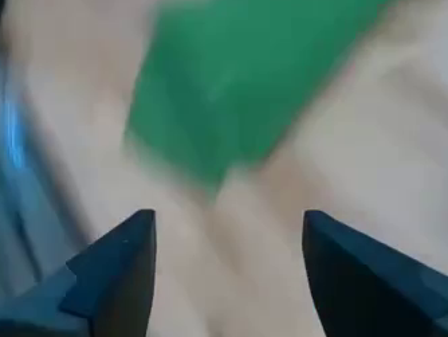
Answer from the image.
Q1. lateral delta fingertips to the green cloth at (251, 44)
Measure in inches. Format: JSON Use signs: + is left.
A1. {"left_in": -0.8}

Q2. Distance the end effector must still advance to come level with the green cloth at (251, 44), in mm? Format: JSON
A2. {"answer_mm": 127}

